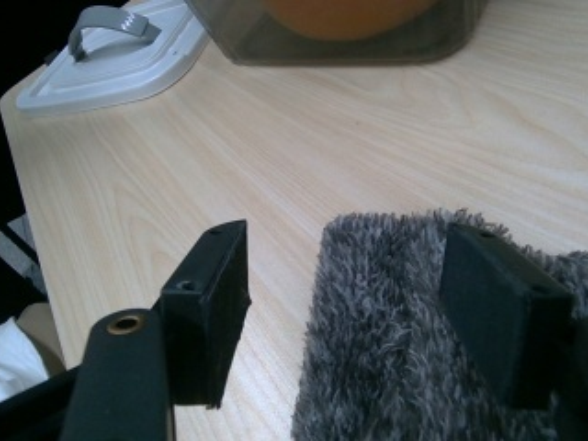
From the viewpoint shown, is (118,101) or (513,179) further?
(118,101)

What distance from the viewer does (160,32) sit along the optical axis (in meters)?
0.397

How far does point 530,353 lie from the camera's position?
0.064m

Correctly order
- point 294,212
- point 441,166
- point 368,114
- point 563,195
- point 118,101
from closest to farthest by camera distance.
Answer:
point 563,195 → point 441,166 → point 294,212 → point 368,114 → point 118,101

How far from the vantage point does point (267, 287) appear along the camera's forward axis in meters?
0.189

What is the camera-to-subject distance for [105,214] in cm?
27.7

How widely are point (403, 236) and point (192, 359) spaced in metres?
0.078

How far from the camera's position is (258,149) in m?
0.252

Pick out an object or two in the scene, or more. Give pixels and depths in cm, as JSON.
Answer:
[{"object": "grey cloth", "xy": [394, 311], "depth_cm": 12.1}, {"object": "lid", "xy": [114, 59], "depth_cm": 40.6}]

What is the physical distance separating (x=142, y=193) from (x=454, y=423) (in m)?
0.240

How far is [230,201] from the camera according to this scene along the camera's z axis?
9.22 inches

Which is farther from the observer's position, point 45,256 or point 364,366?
point 45,256

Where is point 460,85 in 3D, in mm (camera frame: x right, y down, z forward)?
(91, -74, 216)

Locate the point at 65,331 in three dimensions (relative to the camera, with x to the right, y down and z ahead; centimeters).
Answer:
(-12.7, 6.2, 22.5)

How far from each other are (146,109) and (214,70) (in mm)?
67

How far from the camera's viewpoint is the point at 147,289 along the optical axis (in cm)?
21.9

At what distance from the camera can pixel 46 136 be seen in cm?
39.3

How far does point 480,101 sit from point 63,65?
1.512ft
